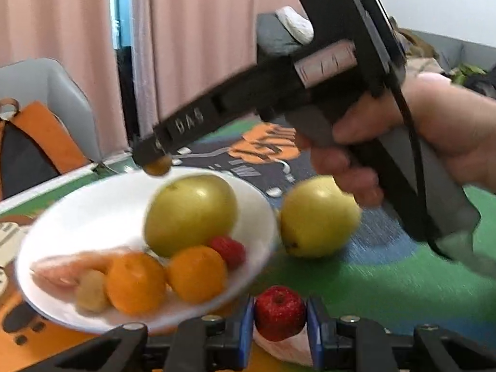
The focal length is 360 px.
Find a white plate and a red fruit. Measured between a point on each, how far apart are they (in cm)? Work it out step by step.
White plate: pixel (102, 215), depth ~ 30.0 cm
Red fruit: pixel (279, 312), depth ~ 13.6 cm
Difference in the image plane ~ 16.8 cm
Depth difference = 30.0 - 13.6 = 16.4 cm
Straight-line distance = sqrt(difference in the image plane**2 + depth difference**2) = sqrt(16.8**2 + 16.4**2) = 23.5 cm
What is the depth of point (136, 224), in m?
0.304
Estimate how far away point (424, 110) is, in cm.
17.6
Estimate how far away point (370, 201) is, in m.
0.201
